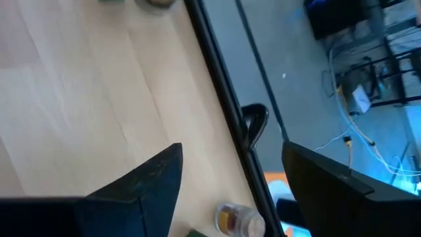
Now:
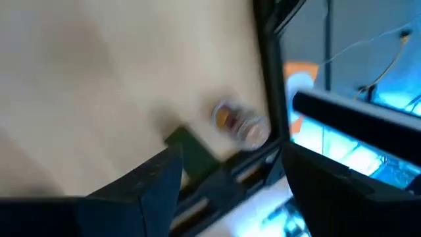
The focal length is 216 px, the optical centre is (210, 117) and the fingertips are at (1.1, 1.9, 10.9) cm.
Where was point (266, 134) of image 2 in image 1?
[263, 226]
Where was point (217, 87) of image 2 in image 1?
[215, 192]
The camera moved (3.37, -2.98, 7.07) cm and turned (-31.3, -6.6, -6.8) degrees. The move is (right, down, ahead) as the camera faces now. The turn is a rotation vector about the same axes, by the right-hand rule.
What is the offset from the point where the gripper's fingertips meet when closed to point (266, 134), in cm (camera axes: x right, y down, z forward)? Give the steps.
In image 1: (263, 226)
Lens distortion: small
Corrected for the turn = (263, 226) rotated by (31.3, 6.6, 6.8) degrees = (277, 108)
Shift in y = 108 - 134 = -26 px
Pixels from centre = 108 - 117 = -9 px
Depth = (focal length × move down - pixels from centre × move ahead) / shift = (216 × (-2.98) - (-9) × 7.07) / (-26) = (-643.68 - (-63.63)) / (-26) = -580.05 / (-26) = 22.3 cm
Right of the camera = (x - centre x) × depth / focal length = (266 - 210) × 22.3 / 216 = 5.8 cm
Down from the camera = (y - centre y) × depth / focal length = (134 - 117) × 22.3 / 216 = 1.8 cm
Offset = (right, down, depth) - fingertips = (5.8, 1.8, 22.3) - (1.1, 1.9, 10.9) = (4.7, -0.1, 11.4) cm
Between the fingers? no
